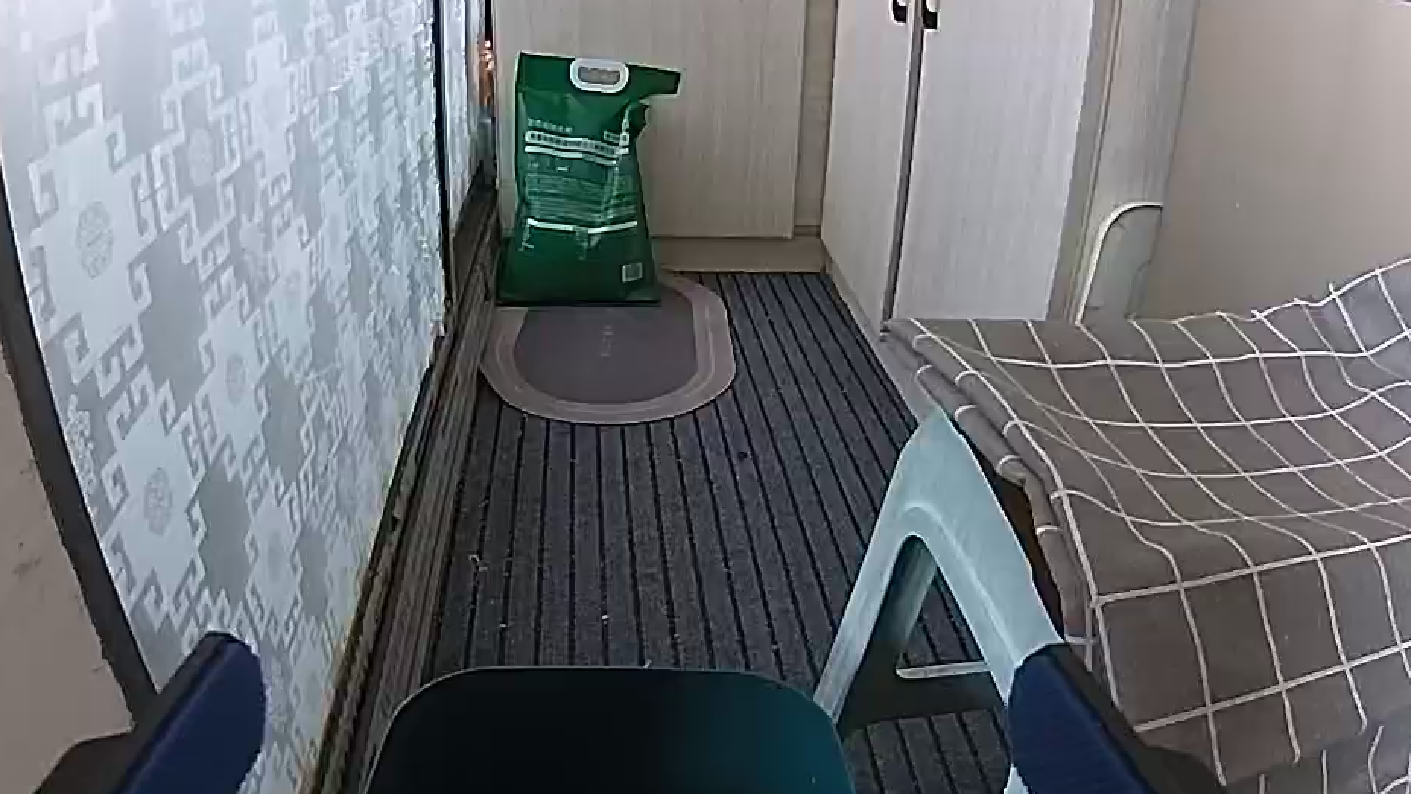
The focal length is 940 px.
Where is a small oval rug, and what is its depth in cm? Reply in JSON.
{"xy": [564, 359], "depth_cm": 137.7}
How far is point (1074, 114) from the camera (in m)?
0.729
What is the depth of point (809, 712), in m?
0.437
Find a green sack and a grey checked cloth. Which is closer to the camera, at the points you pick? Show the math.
Green sack: pixel (581, 244), depth: about 149.7 cm
Grey checked cloth: pixel (1308, 572), depth: about 24.9 cm
Depths: 24.9 < 149.7
Closer to the camera: grey checked cloth
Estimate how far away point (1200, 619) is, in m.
0.243
